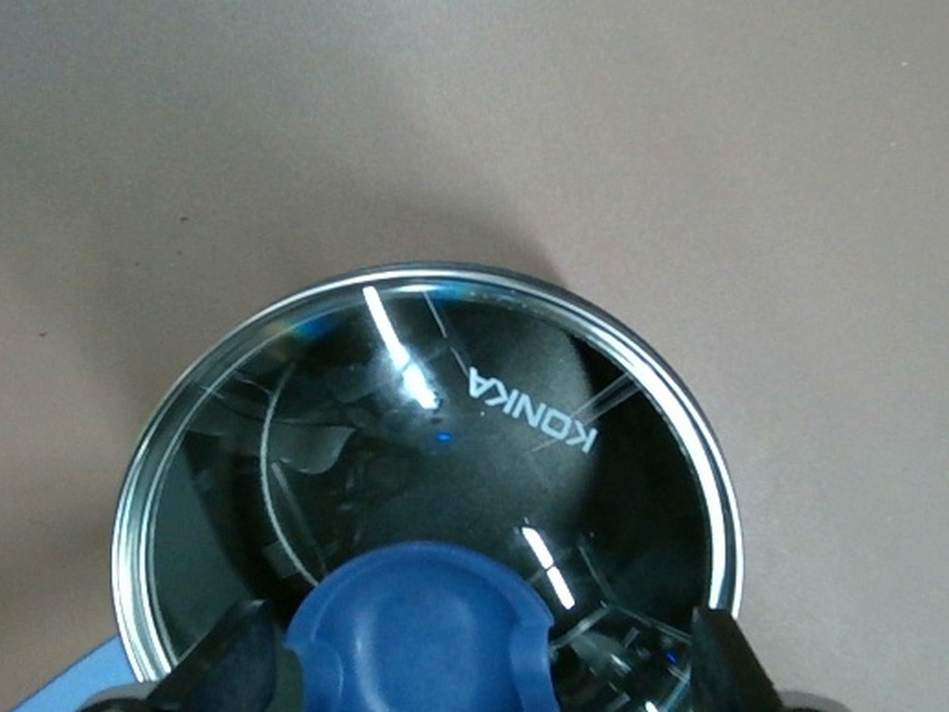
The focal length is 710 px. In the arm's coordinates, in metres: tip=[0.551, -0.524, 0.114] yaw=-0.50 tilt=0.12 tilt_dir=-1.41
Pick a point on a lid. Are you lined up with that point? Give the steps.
Lid: at (459, 406)
Spot straight below the gripper: (484, 647)
Gap right in the image ≈ -0.006 m
Gap up in the image ≈ 0.041 m
Image right, in the arm's axes = (cos(yaw), sin(yaw)) = (cos(-0.50), sin(-0.50)) = (0.878, -0.479)
Image up, in the arm's axes = (-sin(yaw), cos(yaw)) = (0.479, 0.878)
Move = gap right × image right + gap up × image up = -0.006 × (0.878, -0.479) + 0.041 × (0.479, 0.878) = (0.014, 0.039) m
Target = tip + move = (0.551, -0.524) + (0.014, 0.039) = (0.565, -0.485) m
Distance to move = √(0.014² + 0.039²) = 0.041 m
Lined up (within 0.02 m)? 0.041 ≥ 0.02, so no
